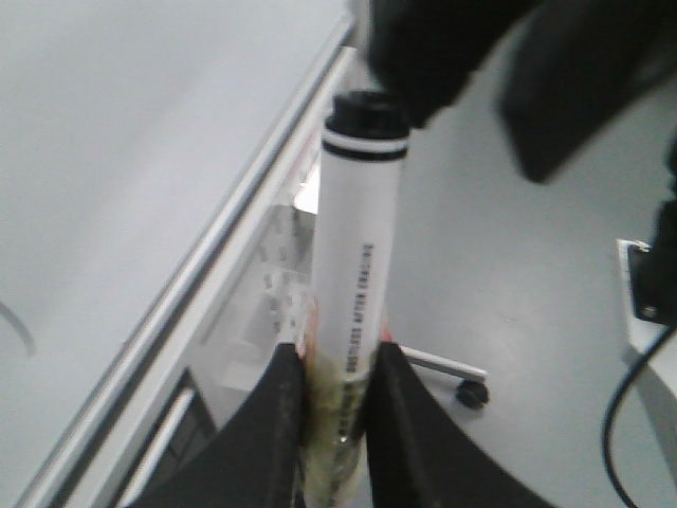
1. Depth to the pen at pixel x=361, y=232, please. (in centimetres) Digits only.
8.7
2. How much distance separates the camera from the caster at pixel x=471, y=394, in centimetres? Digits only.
105.4
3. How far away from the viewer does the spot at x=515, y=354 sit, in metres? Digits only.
1.153
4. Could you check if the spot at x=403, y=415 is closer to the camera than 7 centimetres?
no
